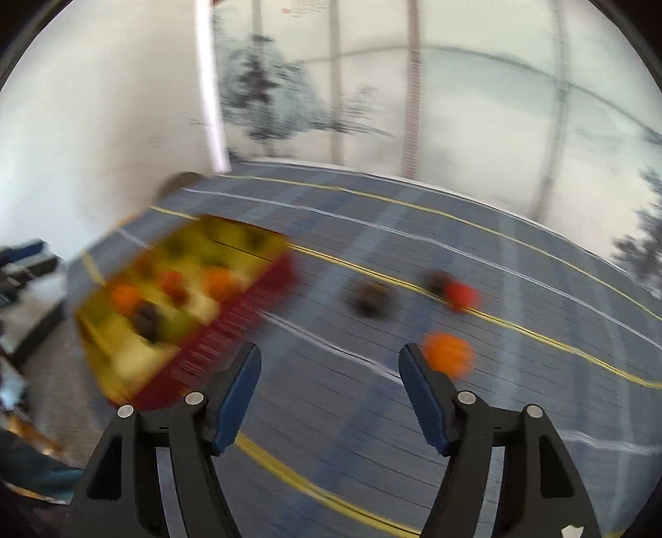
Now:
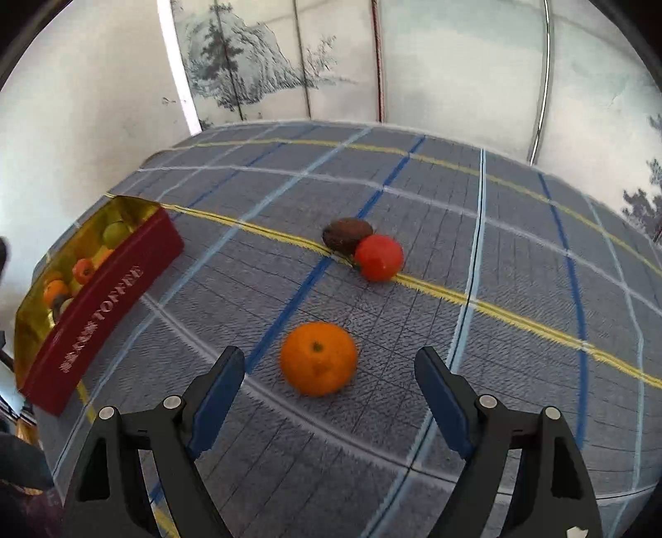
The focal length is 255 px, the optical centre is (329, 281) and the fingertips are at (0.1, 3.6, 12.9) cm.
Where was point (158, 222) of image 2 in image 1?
[284, 253]
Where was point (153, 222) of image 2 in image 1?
[280, 251]
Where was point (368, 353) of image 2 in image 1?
[477, 360]
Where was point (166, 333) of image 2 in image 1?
[321, 351]
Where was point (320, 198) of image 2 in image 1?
[403, 251]
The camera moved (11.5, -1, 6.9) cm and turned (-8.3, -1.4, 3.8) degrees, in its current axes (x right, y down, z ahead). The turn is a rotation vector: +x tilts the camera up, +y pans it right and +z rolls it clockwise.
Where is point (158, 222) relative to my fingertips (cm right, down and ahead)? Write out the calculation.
In image 1: (284, 253)
Lens distortion: too large to triangulate
Estimated depth ≈ 18.0 cm
Right of the camera ≈ -14.8 cm
Down from the camera ≈ -5.1 cm
From the fingertips = (right, down, depth) - fingertips = (-14.8, -5.1, 18.0) - (0.1, 3.6, 12.9) = (-14.9, -8.7, 5.1) cm
Would the fingertips close on that exact spot? no
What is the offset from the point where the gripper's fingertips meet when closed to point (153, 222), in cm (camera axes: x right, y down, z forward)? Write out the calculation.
In image 1: (280, 251)
Lens distortion: too large to triangulate
Estimated depth ≈ 17.6 cm
Right of the camera ≈ -15.1 cm
Down from the camera ≈ -5.1 cm
From the fingertips = (right, down, depth) - fingertips = (-15.1, -5.1, 17.6) - (0.1, 3.6, 12.9) = (-15.2, -8.7, 4.7) cm
Would the fingertips close on that exact spot? no
